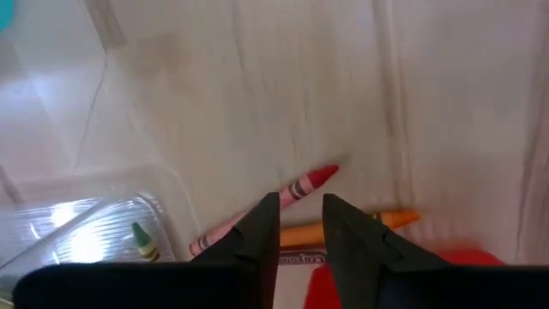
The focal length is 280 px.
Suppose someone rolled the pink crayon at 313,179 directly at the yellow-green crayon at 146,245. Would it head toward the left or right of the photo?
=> Left.
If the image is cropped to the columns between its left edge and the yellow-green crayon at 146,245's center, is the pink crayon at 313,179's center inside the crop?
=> No.
